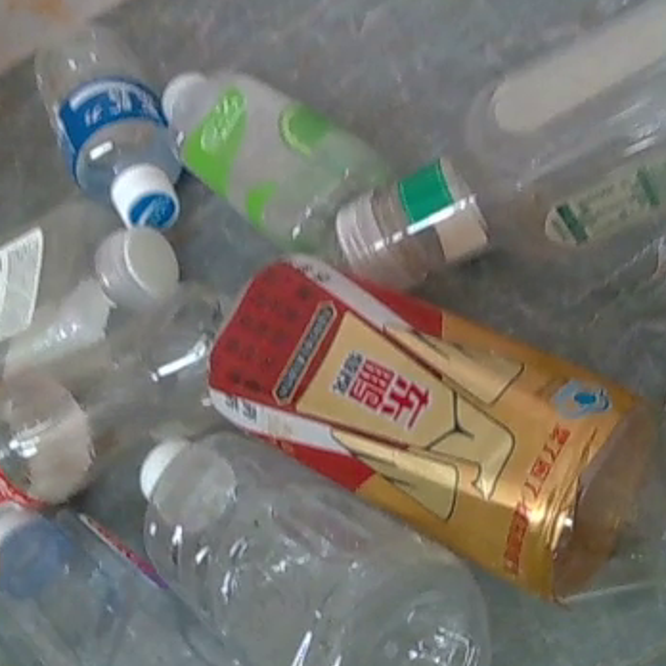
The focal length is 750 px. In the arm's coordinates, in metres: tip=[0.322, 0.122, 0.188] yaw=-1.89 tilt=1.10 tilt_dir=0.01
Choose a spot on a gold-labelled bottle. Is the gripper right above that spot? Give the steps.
Gold-labelled bottle: at (437, 433)
Going straight down, the gripper lands at: (662, 626)
Offset right in the image: about -0.038 m
Offset up in the image: about 0.048 m
Image right, in the arm's axes = (cos(yaw), sin(yaw)) = (cos(-1.89), sin(-1.89)) = (-0.314, -0.949)
Image up, in the arm's axes = (-sin(yaw), cos(yaw)) = (0.949, -0.314)
Move = offset right * image right + offset up * image up = -0.038 * (-0.314, -0.949) + 0.048 * (0.949, -0.314) = (0.057, 0.021) m
Target = tip + move = (0.322, 0.122) + (0.057, 0.021) = (0.379, 0.143) m
Length of the move = sqrt(0.057^2 + 0.021^2) = 0.061 m
Lined up (within 0.02 m)? 0.061 >= 0.02, so no
